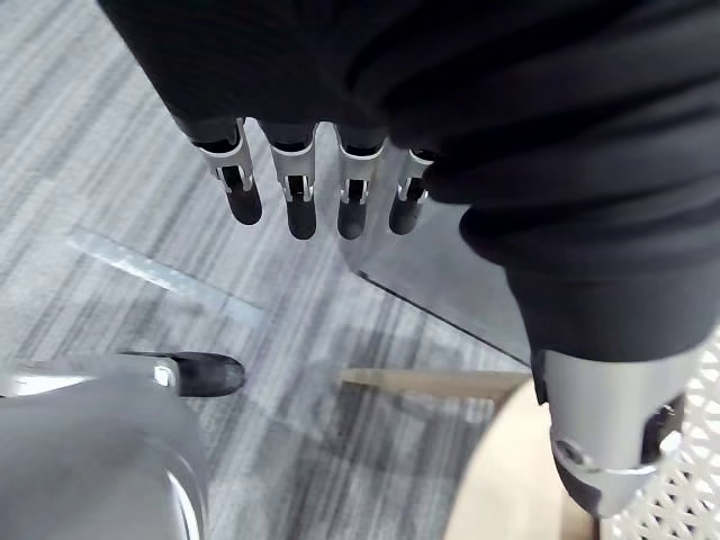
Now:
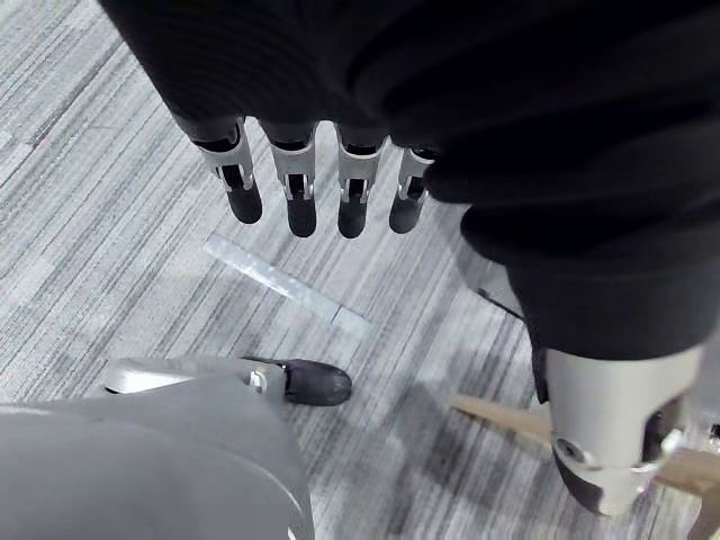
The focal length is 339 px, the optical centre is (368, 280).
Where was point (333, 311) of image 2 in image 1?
[221, 300]
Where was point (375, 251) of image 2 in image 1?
[260, 239]
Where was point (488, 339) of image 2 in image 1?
[372, 317]
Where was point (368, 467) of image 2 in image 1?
[264, 450]
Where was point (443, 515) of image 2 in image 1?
[343, 484]
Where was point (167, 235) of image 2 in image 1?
[19, 231]
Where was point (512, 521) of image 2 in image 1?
[405, 479]
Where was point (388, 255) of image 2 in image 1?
[274, 243]
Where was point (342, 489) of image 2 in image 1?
[242, 476]
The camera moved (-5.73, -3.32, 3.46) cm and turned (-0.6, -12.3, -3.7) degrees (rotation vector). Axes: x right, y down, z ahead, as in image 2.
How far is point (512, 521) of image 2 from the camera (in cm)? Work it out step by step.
Match in image 1: (405, 479)
Lens distortion: small
Without the rotation = (405, 479) rotated by (0.6, 12.3, 3.7) degrees = (467, 487)
Parallax in x = 467 - 512 = -45 px
Pixels from centre = 467 - 368 = 99 px
Depth = (focal length · move right - pixels from centre · move ahead) / parallax = (339 · (-5.73) - 99 · 3.46) / (-45) = (-1942.47 - 342.54) / (-45) = -2285.01 / (-45) = 50.8 cm
